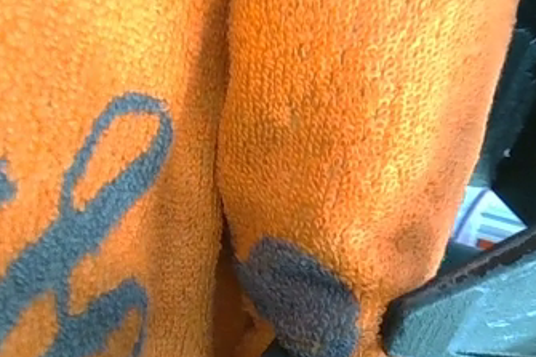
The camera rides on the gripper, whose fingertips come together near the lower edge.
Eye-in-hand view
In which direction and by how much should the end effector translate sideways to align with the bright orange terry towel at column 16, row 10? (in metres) 0.036 m to the left
